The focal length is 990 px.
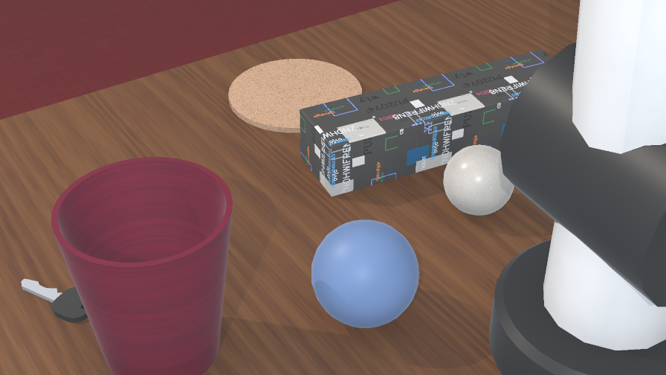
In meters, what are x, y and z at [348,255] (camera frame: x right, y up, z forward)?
(0.008, -0.034, 0.495)

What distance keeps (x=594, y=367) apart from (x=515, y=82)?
253 millimetres

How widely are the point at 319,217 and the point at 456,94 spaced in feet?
0.416

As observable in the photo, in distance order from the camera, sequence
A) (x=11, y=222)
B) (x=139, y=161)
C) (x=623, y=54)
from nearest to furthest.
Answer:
(x=623, y=54), (x=139, y=161), (x=11, y=222)

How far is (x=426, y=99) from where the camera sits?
641mm

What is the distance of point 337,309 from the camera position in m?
0.502

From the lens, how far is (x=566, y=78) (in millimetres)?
436

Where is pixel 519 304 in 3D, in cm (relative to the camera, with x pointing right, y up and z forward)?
(9.3, -5.8, 49.1)

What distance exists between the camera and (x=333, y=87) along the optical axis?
72.0 cm

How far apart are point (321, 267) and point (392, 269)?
0.037 metres

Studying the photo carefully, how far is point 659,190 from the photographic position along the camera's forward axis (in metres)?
0.388

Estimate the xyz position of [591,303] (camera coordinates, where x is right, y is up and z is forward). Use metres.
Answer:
(0.120, -0.054, 0.456)

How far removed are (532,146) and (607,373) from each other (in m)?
0.111

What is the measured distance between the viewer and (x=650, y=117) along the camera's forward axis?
0.389m

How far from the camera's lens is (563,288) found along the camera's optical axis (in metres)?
0.467

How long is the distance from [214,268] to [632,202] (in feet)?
0.617

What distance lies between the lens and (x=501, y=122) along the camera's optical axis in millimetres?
650

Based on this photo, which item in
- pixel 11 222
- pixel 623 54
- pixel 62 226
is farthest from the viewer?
pixel 11 222

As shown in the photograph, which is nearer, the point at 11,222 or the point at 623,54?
the point at 623,54

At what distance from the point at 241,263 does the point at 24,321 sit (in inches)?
4.86

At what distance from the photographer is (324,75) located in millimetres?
734

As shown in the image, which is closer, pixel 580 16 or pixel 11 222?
pixel 580 16

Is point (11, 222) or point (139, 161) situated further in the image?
point (11, 222)
